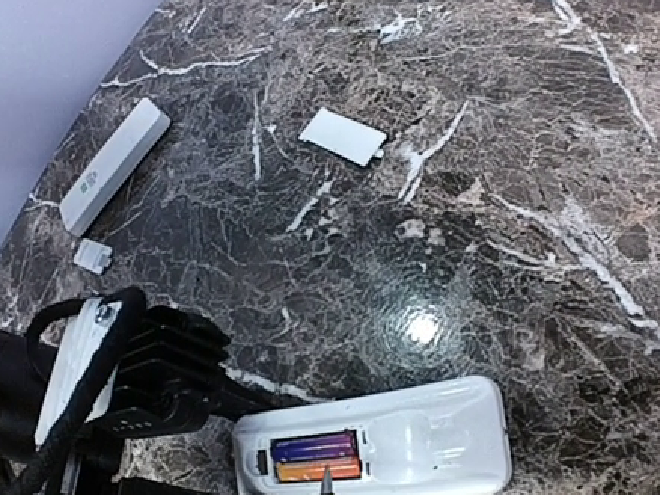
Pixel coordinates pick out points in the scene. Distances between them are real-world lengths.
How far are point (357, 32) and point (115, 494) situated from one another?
0.327 m

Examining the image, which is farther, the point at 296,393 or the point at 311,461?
the point at 296,393

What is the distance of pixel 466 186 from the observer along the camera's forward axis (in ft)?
0.841

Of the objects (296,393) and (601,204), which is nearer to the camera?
(601,204)

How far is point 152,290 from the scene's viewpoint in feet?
1.149

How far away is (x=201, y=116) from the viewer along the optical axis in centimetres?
41.0

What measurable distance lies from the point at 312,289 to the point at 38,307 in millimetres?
312

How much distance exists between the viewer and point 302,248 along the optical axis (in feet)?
0.970

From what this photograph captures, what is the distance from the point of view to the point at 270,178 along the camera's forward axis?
0.333 meters

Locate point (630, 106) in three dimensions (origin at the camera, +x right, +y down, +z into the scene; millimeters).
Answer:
(152, -73, 225)

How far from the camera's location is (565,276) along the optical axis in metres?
0.212

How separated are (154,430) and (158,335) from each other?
0.031 meters

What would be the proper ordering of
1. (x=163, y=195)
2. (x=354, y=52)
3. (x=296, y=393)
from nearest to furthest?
(x=296, y=393) → (x=354, y=52) → (x=163, y=195)

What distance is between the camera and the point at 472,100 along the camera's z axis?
10.91 inches

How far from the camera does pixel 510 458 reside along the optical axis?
179 millimetres

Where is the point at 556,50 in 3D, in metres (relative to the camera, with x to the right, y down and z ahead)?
(0.129, -0.113, 0.261)

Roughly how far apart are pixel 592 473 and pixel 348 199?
190 mm

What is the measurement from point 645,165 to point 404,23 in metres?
0.193

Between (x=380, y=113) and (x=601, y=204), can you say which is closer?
(x=601, y=204)

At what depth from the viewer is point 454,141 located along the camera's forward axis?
27.2 cm

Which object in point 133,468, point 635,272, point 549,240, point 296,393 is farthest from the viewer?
point 133,468

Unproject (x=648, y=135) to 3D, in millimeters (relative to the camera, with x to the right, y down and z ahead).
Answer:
(154, -56, 215)

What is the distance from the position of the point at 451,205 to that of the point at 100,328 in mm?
177
